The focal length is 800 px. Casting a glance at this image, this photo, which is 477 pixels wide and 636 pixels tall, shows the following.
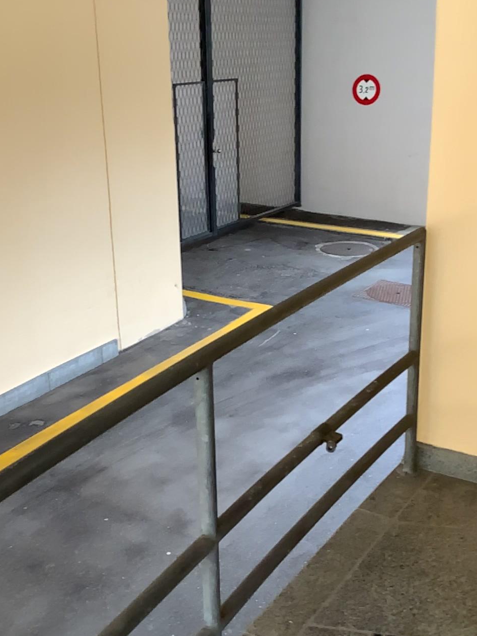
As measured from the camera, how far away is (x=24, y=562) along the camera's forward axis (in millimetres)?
4048

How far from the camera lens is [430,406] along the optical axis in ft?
10.0

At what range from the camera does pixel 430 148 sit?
2757 millimetres

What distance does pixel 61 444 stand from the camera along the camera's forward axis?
135 centimetres

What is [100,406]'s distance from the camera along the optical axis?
58.8 inches

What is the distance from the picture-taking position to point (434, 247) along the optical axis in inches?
112

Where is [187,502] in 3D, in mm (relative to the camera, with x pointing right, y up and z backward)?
(-292, -1040, -4588)

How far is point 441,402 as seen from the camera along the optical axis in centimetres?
304

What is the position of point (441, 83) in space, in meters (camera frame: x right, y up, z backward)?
(0.68, 0.78, -2.69)

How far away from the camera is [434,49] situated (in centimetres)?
266

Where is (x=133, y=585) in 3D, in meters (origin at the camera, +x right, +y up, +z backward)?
(-0.50, -1.26, -3.84)

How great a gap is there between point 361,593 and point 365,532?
1.07 ft

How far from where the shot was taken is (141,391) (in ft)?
5.37

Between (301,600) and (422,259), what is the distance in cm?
124
